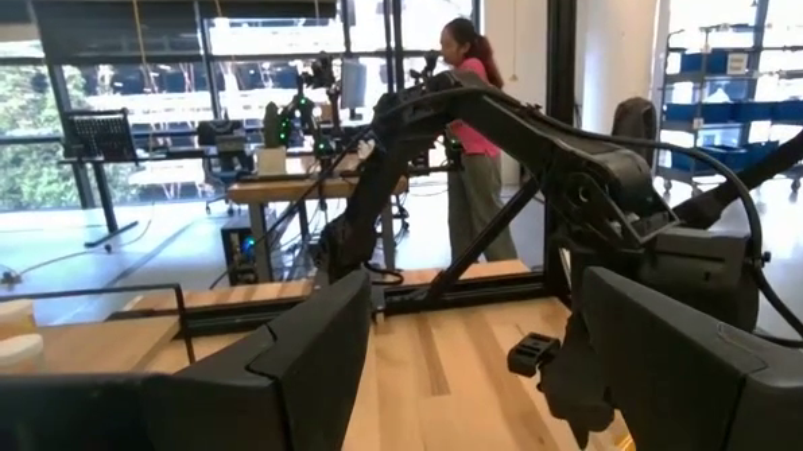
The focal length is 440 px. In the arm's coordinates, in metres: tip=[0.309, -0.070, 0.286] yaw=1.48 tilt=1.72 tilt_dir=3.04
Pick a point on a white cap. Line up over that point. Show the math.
White cap: pixel (22, 348)
Where the gripper would land: below the picture
Offset right in the picture ~ -0.272 m
Offset up in the picture ~ 0.145 m
Picture right, in the arm's axes = (cos(yaw), sin(yaw)) = (cos(1.48), sin(1.48)) = (0.091, 0.996)
Picture up, in the arm's axes = (-sin(yaw), cos(yaw)) = (-0.996, 0.091)
Move = offset right * picture right + offset up * picture up = -0.272 * (0.091, 0.996) + 0.145 * (-0.996, 0.091) = (-0.169, -0.258) m
New position = tip + move = (0.309, -0.070) + (-0.169, -0.258) = (0.140, -0.328) m
Distance to move = sqrt((-0.169)**2 + (-0.258)**2) = 0.308 m
Lined up before the move (within 0.02 m)? 0.308 >= 0.02, so no
